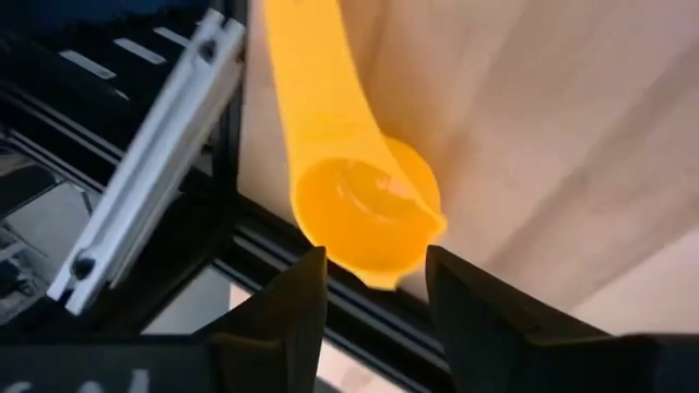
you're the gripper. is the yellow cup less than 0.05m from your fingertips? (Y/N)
N.
